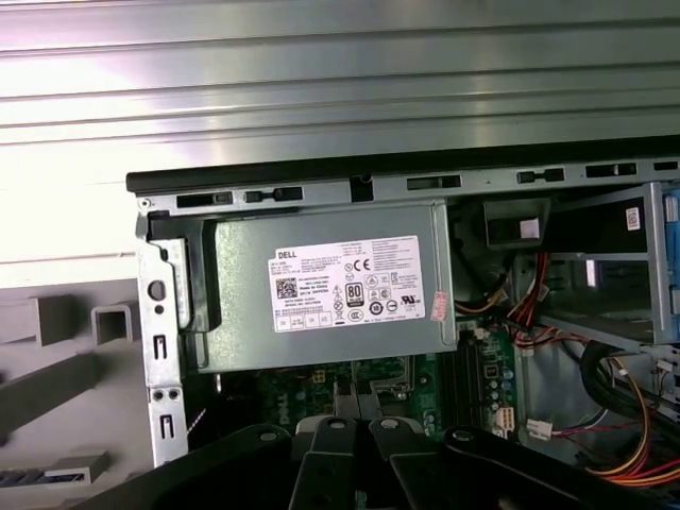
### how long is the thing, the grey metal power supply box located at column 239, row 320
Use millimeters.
Approximately 119 mm.

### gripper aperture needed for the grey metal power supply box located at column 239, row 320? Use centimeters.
Approximately 8 cm.

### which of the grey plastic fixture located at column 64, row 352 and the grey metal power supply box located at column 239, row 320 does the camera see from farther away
Looks like the grey plastic fixture.

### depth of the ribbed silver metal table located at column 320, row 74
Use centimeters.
About 37 cm.

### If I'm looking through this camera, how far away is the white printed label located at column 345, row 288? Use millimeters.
The depth is 216 mm.

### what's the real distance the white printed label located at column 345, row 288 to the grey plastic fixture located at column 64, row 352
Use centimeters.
Just about 29 cm.

